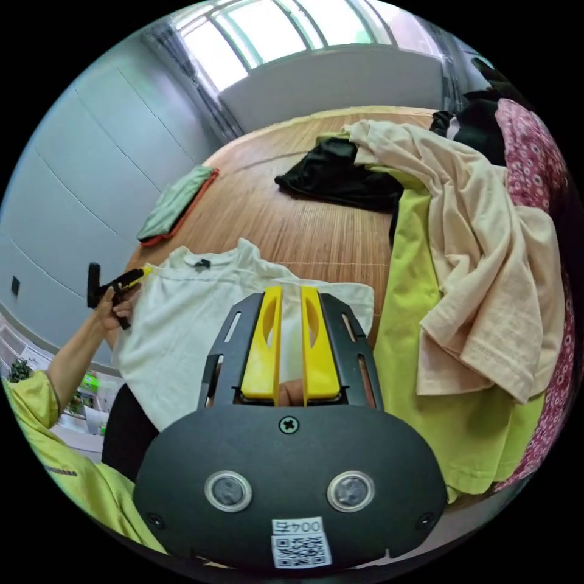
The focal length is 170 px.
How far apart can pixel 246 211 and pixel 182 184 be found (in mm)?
467

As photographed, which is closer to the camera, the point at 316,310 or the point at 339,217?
the point at 316,310

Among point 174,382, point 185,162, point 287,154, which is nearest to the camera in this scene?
point 174,382

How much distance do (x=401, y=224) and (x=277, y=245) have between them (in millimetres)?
167

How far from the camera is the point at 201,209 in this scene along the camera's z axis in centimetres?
43.2

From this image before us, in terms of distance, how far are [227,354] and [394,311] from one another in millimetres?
140

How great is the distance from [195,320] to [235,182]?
42.8cm

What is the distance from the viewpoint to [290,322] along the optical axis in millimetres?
171

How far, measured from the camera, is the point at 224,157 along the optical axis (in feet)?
2.227

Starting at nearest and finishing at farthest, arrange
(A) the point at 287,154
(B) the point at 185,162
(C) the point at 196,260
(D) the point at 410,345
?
(D) the point at 410,345 < (C) the point at 196,260 < (A) the point at 287,154 < (B) the point at 185,162

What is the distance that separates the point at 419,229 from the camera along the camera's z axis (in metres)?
0.148

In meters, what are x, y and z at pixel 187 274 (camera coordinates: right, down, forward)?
(-0.202, -0.045, 0.289)

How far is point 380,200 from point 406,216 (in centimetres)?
7.2

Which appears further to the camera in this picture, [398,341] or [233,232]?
[233,232]

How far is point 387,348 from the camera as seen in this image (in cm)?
13.0

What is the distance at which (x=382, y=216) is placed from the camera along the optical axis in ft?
0.679

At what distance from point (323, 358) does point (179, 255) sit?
15.40 inches

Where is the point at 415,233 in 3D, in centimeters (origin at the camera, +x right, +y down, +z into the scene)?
(13.3, -6.9, 14.8)

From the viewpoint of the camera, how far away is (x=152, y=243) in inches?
19.13

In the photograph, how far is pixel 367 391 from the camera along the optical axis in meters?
0.060

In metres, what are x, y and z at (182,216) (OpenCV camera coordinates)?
(-0.365, -0.265, 0.455)

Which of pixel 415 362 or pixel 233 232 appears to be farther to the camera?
pixel 233 232

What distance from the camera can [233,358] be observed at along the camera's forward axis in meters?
0.071
